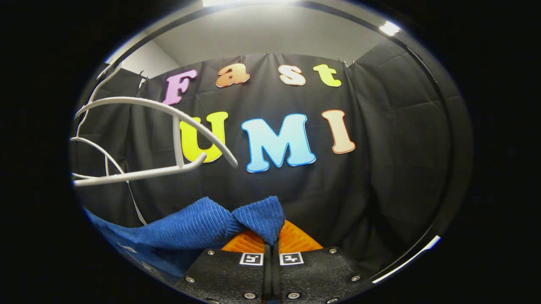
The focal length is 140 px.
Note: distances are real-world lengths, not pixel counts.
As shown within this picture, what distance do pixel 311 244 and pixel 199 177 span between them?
0.69 m

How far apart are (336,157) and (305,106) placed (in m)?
0.38

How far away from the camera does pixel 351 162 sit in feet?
2.40

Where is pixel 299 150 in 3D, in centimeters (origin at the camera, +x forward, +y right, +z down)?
(69.2, 14.6, -2.8)

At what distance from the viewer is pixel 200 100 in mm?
683

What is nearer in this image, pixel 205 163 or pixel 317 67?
pixel 205 163

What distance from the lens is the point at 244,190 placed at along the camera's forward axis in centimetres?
64.1

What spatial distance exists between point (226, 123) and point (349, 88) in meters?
0.94

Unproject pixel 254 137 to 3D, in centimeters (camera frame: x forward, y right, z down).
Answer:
(67.9, -8.9, -10.0)

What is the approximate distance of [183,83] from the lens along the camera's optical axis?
669mm

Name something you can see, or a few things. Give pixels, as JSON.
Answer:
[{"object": "fabric", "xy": [198, 226]}, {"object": "bare hanger", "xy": [169, 139]}]

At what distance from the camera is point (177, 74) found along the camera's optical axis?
658 millimetres

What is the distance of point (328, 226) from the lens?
67.5 centimetres

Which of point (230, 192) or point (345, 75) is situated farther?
point (345, 75)

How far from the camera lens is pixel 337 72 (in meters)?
0.81

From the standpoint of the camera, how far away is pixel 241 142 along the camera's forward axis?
67.5 centimetres

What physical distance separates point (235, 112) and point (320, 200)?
2.375 ft
